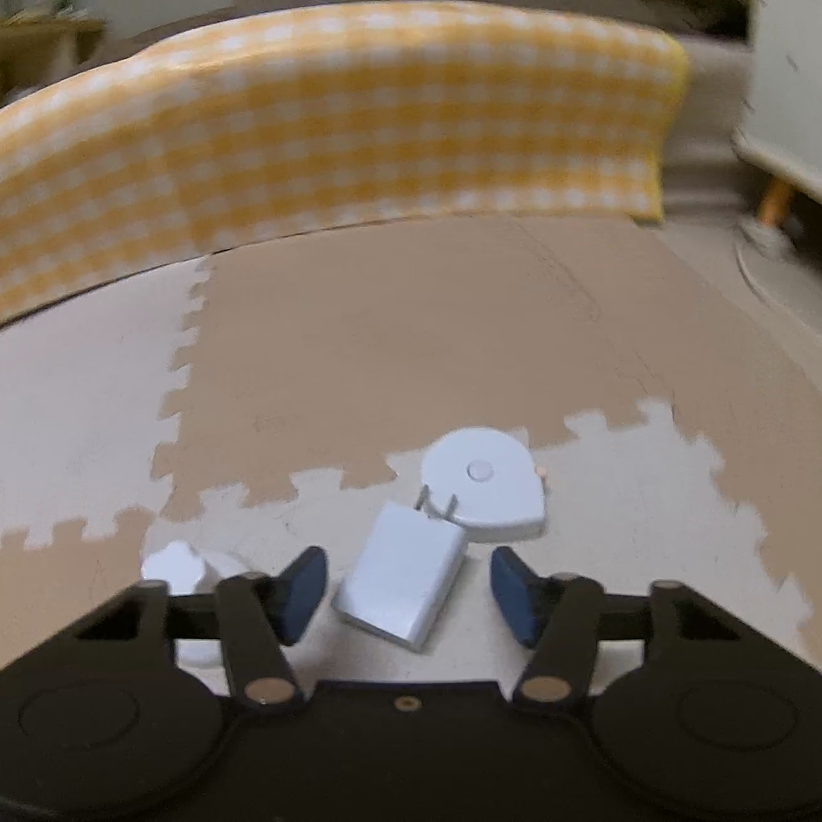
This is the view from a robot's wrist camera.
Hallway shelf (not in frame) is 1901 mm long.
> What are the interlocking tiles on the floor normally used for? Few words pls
cushioning the floor
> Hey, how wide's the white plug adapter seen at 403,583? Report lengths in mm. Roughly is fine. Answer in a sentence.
I'd estimate 35 mm.
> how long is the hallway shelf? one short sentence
The hallway shelf is 1901 mm long.
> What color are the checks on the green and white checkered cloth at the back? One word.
Yellow
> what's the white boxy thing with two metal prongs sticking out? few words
a plug adapter
